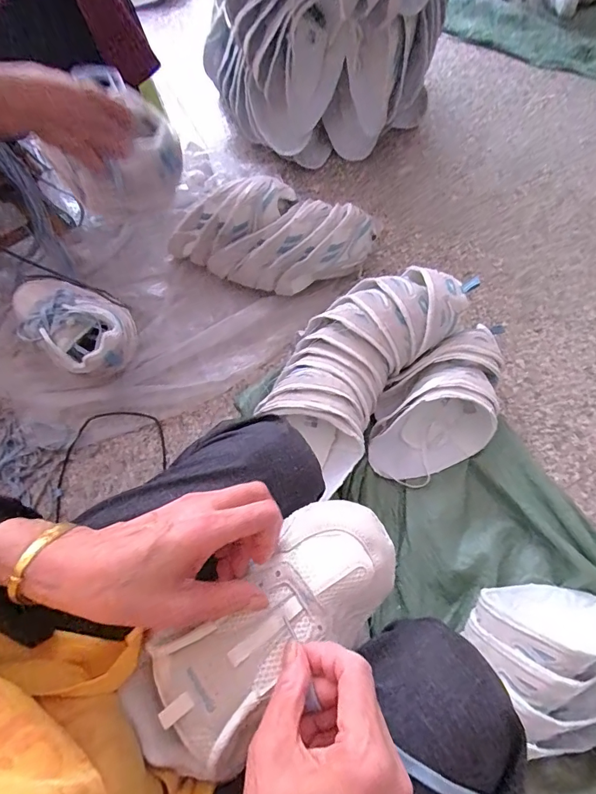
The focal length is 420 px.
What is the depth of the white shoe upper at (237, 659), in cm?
30.7
